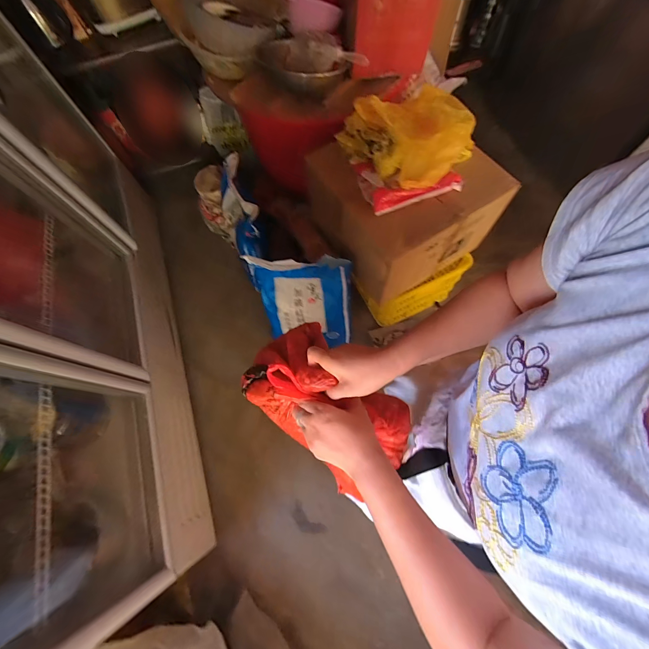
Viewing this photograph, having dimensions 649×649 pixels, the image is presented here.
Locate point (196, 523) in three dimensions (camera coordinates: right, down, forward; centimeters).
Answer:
(-44.4, 69.1, 105.1)

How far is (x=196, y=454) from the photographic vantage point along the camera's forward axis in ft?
4.040

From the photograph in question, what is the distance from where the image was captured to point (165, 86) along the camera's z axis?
1.446 metres

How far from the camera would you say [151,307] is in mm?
1397

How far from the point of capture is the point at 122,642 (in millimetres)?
830

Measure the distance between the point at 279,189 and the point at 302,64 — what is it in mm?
561

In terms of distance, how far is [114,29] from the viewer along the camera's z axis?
1.351 meters

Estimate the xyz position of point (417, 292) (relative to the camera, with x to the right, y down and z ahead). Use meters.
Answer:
(0.406, -0.141, 1.285)

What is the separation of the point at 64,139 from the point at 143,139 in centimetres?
51.3

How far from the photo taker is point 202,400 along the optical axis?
4.653 ft

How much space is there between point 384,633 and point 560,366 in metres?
1.380

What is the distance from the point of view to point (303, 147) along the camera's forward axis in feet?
4.035

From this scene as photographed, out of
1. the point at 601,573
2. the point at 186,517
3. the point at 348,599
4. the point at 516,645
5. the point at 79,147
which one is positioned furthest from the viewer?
the point at 79,147

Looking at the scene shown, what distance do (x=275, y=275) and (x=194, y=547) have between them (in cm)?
96.5

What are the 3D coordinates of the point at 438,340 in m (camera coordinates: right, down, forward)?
(0.152, 0.021, 0.393)

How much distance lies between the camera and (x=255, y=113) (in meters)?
1.117

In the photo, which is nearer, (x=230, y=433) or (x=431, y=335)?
(x=431, y=335)

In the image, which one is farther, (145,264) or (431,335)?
(145,264)

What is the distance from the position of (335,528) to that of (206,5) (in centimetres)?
197.6

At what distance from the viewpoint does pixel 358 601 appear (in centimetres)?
112.5

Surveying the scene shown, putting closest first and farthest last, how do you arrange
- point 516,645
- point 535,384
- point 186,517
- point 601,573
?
point 601,573
point 535,384
point 516,645
point 186,517

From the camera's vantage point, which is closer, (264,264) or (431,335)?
(431,335)

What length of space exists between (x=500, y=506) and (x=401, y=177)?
3.124 feet
